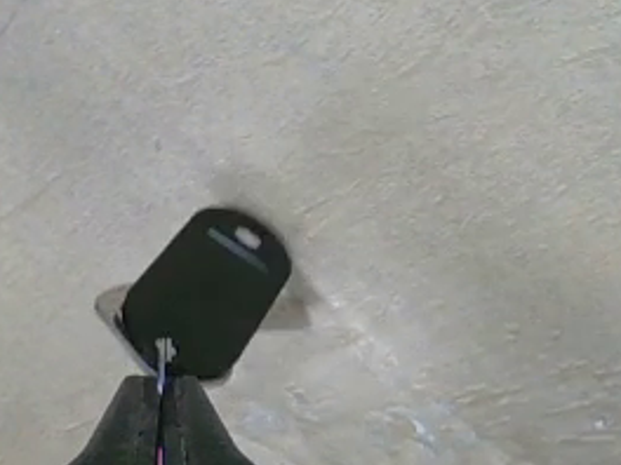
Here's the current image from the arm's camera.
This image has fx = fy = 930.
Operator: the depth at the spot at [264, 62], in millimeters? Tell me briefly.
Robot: The estimated depth of the spot at [264, 62] from the camera is 179 mm.
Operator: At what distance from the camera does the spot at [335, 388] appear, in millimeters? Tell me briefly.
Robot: The camera is separated from the spot at [335, 388] by 199 mm.
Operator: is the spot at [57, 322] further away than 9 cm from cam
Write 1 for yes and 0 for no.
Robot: 1
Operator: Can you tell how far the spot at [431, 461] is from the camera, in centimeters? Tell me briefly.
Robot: The camera is separated from the spot at [431, 461] by 20.1 cm.
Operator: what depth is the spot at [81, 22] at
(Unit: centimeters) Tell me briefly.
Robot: Relative to the camera, the spot at [81, 22] sits at a depth of 18.2 cm.
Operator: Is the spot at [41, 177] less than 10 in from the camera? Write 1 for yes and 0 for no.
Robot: 1
